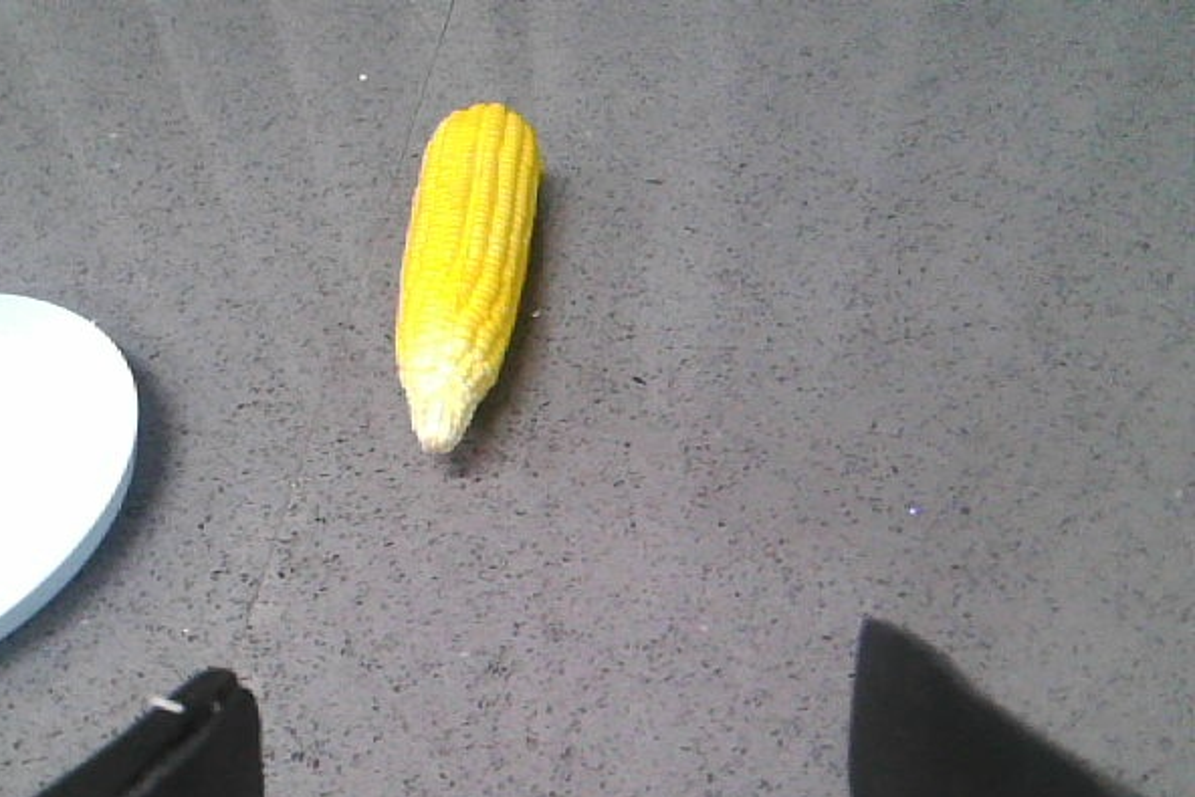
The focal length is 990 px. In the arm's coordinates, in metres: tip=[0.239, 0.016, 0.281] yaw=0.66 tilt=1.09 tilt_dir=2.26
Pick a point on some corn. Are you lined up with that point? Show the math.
Corn: at (479, 172)
Where the gripper would land if it went straight down: below the picture
Error right in the picture: about -0.036 m
Error up in the picture: about 0.305 m
Picture right, in the arm's axes = (cos(yaw), sin(yaw)) = (cos(0.66), sin(0.66)) = (0.790, 0.613)
Picture up, in the arm's axes = (-sin(yaw), cos(yaw)) = (-0.613, 0.790)
Move = error right * picture right + error up * picture up = -0.036 * (0.790, 0.613) + 0.305 * (-0.613, 0.790) = (-0.215, 0.219) m
Goal = tip + move = (0.239, 0.016) + (-0.215, 0.219) = (0.024, 0.235) m
Length of the move = sqrt((-0.215)^2 + 0.219^2) = 0.307 m
Lined up (within 0.02 m)? 0.307 >= 0.02, so no
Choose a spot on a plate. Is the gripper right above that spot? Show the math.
Plate: at (17, 392)
Where the gripper would land if it went straight down: below the picture
Error right in the picture: about -0.221 m
Error up in the picture: about 0.231 m
Picture right, in the arm's axes = (cos(yaw), sin(yaw)) = (cos(0.66), sin(0.66)) = (0.790, 0.613)
Picture up, in the arm's axes = (-sin(yaw), cos(yaw)) = (-0.613, 0.790)
Move = error right * picture right + error up * picture up = -0.221 * (0.790, 0.613) + 0.231 * (-0.613, 0.790) = (-0.316, 0.047) m
Goal = tip + move = (0.239, 0.016) + (-0.316, 0.047) = (-0.077, 0.063) m
Length of the move = sqrt((-0.316)^2 + 0.047^2) = 0.319 m
Lined up (within 0.02 m)? 0.319 >= 0.02, so no
